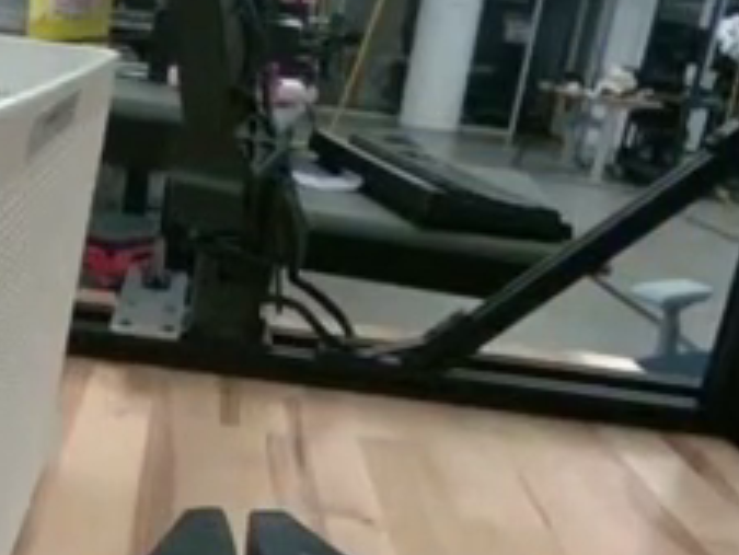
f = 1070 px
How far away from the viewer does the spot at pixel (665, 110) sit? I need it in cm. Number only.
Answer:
513.9
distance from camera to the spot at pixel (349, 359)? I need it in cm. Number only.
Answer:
81.4
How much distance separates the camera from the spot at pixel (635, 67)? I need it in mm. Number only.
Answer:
5142
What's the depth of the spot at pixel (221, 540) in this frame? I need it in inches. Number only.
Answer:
3.8
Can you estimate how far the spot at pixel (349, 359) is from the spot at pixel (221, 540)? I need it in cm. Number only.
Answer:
71.9
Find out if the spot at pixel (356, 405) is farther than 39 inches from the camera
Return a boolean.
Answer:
false
